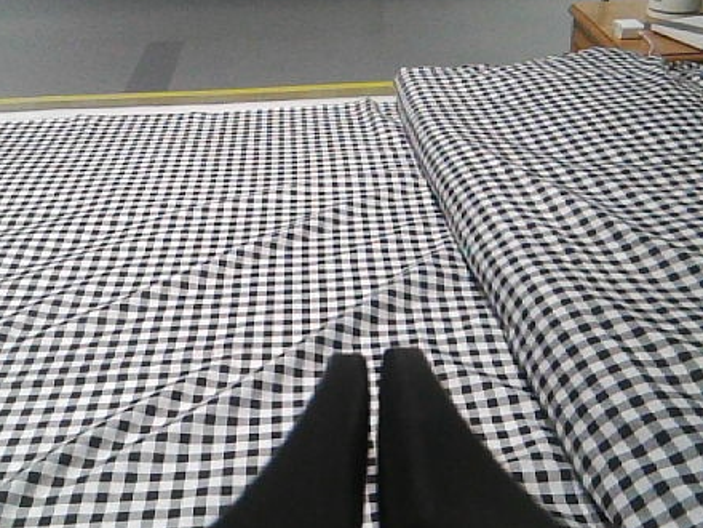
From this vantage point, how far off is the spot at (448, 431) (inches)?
about 3.6 in
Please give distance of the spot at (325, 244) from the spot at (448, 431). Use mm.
about 947 mm
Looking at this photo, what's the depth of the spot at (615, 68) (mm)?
about 1326 mm
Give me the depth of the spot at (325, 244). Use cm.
about 103.8 cm
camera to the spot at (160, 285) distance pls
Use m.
about 0.970 m
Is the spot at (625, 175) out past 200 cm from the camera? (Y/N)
N
